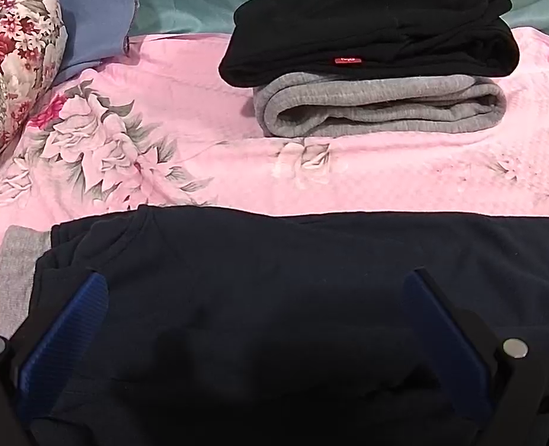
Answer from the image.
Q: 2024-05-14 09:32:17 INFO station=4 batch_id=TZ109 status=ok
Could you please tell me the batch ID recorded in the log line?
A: The batch ID recorded in the log line is TZ109.
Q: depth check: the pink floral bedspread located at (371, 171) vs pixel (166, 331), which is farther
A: the pink floral bedspread located at (371, 171)
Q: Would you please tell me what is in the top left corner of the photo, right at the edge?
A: It is something covered in a floral fabric with red and white flowers, possibly a pillow or cushion.
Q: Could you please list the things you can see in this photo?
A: I can see dark and grey folded clothes, a pink floral bedspread, a floral-patterned item, some blue fabric, and two gripper fingers with blue pads.
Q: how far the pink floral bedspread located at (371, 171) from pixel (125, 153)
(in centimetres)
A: approximately 21.7 centimeters
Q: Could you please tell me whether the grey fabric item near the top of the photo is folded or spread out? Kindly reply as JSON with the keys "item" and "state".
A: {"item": "grey fabric item", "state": "folded"}
